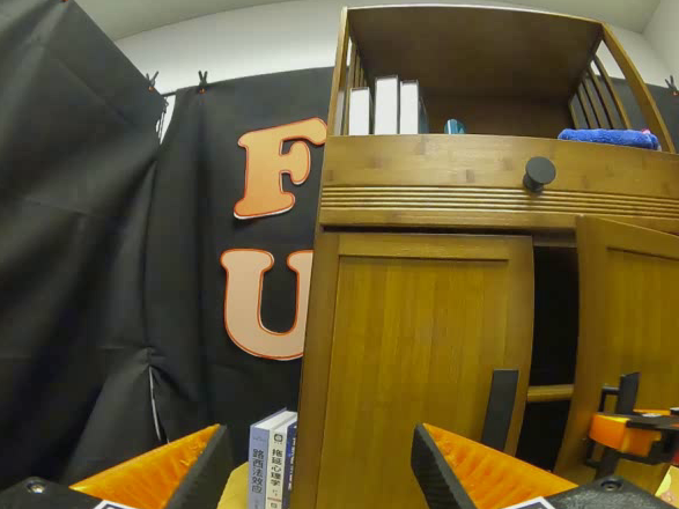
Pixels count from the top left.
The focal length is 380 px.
<question>Can you tell how far the blue cloth @ (607, 137) is from the camera (m)?</question>
<answer>0.437</answer>
<question>Estimate the camera's range to the shoe cabinet @ (501, 290). I need it in m.</question>
<answer>0.413</answer>
<question>Who is nearer to the camera, pixel (223, 376) or pixel (573, 491)?</question>
<answer>pixel (573, 491)</answer>
<question>Is pixel (155, 177) in excess of 0.7 m from the lens?</question>
<answer>yes</answer>
<question>What distance separates pixel (177, 358) from the camera (m)?</question>
<answer>0.967</answer>
<question>I want to know how far pixel (105, 120) is from the camera. I need it in m.</question>
<answer>0.876</answer>
<question>What distance separates pixel (362, 382) from the camera (m)?</question>
<answer>0.424</answer>
<question>What's the distance to pixel (150, 5) from the camera position (m)?</question>
<answer>1.650</answer>
